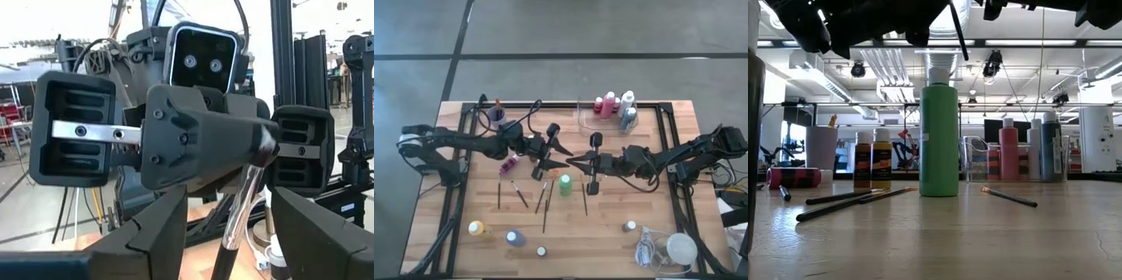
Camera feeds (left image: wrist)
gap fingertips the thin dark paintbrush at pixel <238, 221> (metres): 0.012
